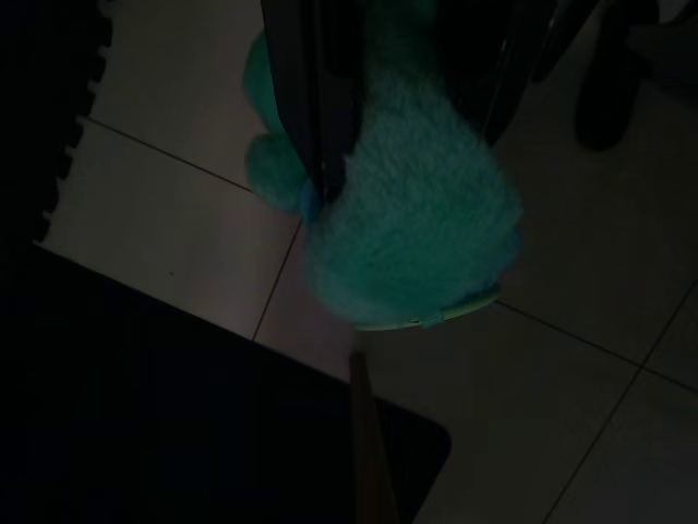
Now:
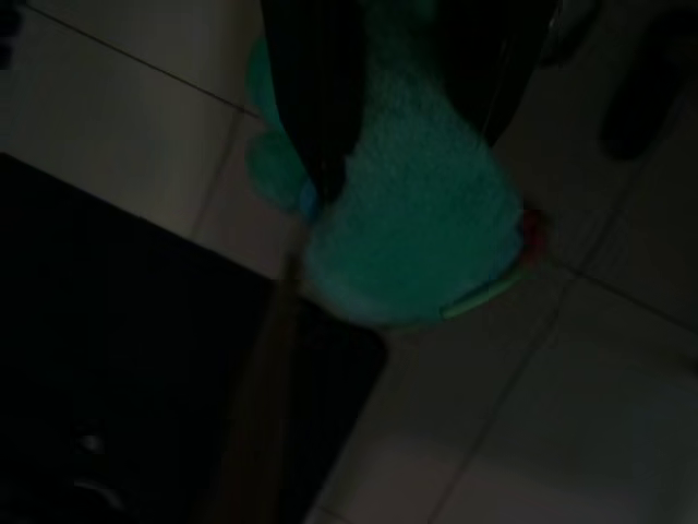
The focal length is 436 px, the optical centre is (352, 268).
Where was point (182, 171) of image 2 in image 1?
[243, 274]
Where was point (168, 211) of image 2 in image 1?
[228, 311]
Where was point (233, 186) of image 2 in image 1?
[295, 287]
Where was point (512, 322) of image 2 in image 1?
[566, 412]
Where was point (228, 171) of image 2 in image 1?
[289, 274]
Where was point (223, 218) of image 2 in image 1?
[283, 318]
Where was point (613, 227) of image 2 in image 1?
[666, 325]
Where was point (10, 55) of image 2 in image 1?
[71, 162]
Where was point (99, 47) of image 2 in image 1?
[161, 155]
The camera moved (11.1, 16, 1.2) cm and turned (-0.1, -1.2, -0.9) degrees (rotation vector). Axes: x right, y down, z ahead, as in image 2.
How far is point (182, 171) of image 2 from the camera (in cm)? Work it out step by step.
Same point in image 1: (243, 274)
Lens distortion: small
Corrected for the turn = (243, 274) rotated by (0.1, 1.2, 0.9) degrees = (253, 272)
Parallax in y = 272 - 171 = 101 px
Pixels from centre = 272 - 268 = 4 px
Depth = (focal length · move down - pixels from centre · move ahead) / parallax = (436 · 16 - 4 · 1.2) / 101 = (6976 - 4.8) / 101 = 6971.2 / 101 = 69.0 cm
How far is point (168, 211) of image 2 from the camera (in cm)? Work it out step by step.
Same point in image 1: (228, 311)
Lens distortion: small
Corrected for the turn = (228, 311) rotated by (0.1, 1.2, 0.9) degrees = (237, 308)
Parallax in y = 308 - 211 = 97 px
Pixels from centre = 308 - 268 = 40 px
Depth = (focal length · move down - pixels from centre · move ahead) / parallax = (436 · 16 - 40 · 1.2) / 97 = (6976 - 48) / 97 = 6928 / 97 = 71.4 cm
